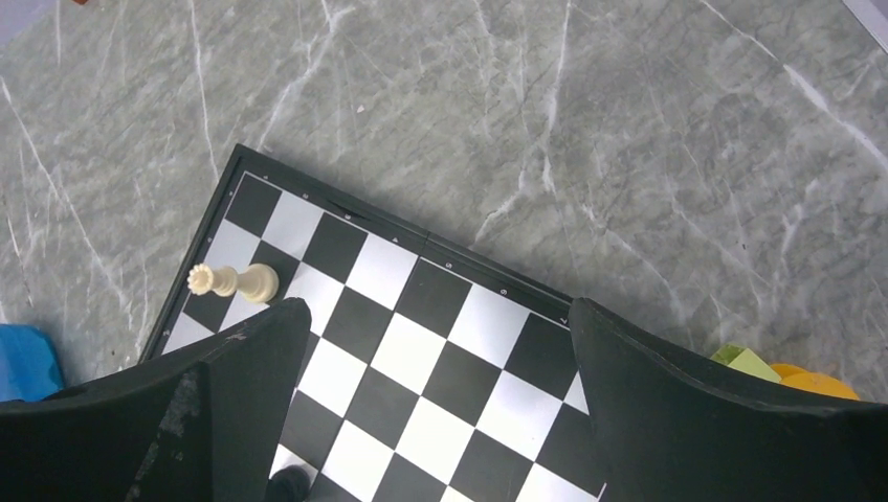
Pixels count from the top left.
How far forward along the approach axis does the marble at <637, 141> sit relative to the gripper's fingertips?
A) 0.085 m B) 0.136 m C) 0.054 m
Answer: B
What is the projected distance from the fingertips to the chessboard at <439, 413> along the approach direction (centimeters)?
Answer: 1.2 cm
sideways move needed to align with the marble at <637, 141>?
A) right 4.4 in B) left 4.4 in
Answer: A
